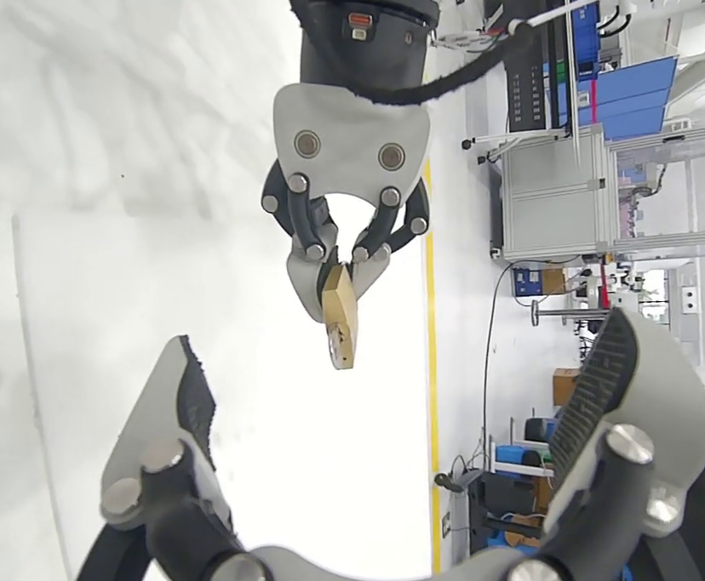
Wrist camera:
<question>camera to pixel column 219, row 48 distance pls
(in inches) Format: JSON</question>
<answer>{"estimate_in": 12.3}</answer>
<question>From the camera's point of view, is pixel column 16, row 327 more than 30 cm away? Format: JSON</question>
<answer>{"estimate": false}</answer>
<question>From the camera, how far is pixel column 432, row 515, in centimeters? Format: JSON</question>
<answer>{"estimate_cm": 211.7}</answer>
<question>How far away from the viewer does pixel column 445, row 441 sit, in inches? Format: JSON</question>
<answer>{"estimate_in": 90.9}</answer>
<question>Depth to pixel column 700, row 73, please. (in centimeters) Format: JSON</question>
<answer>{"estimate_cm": 566.4}</answer>
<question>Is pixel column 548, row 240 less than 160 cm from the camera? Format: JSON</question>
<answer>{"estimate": false}</answer>
